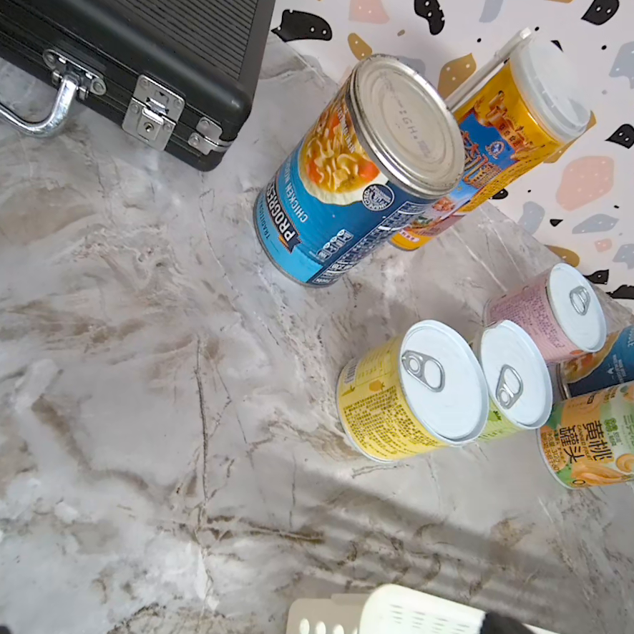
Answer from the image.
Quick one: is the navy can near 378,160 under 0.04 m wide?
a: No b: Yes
a
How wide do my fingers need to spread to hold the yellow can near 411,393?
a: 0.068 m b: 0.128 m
a
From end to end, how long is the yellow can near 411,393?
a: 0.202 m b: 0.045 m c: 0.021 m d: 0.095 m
d
